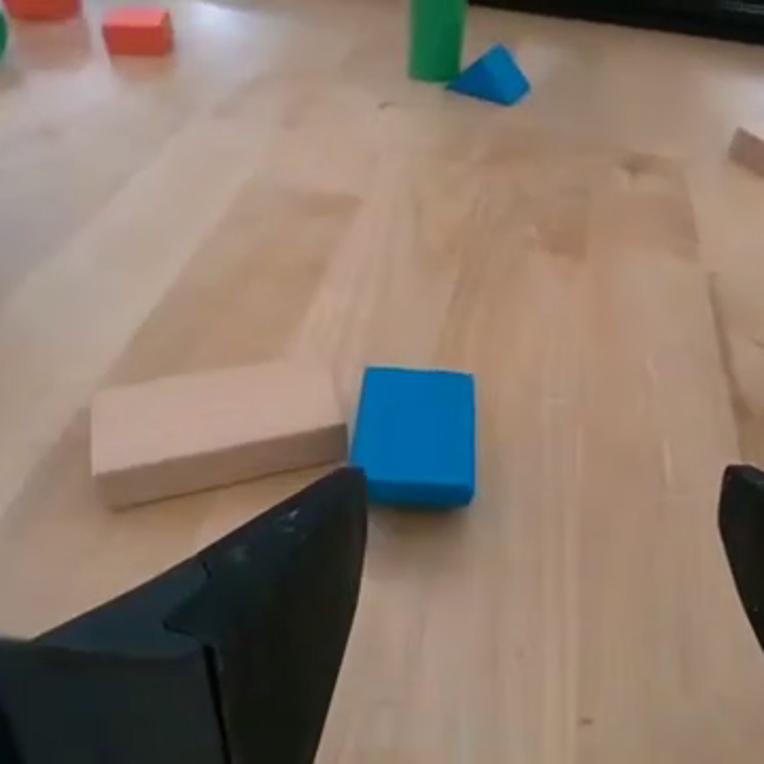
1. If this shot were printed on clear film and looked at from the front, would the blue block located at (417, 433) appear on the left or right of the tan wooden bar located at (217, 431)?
right
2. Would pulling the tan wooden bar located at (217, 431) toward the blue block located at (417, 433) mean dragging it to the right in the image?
yes
